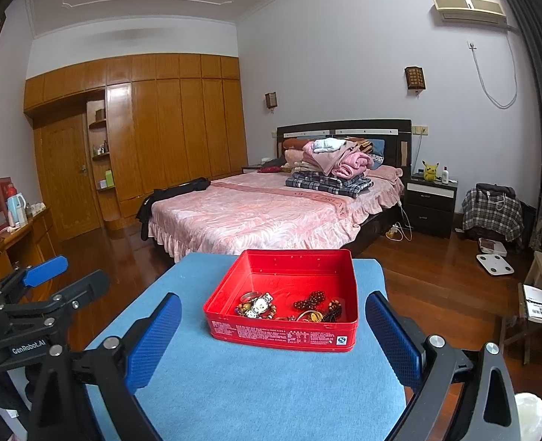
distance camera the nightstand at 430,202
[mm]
1611 millimeters.
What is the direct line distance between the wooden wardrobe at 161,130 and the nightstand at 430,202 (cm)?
336.3 centimeters.
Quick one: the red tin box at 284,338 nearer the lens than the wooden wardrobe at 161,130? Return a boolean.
True
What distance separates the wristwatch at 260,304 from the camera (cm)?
40.8 centimeters.
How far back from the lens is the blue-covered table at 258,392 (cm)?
24.8 centimeters.
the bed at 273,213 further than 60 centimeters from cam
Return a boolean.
True
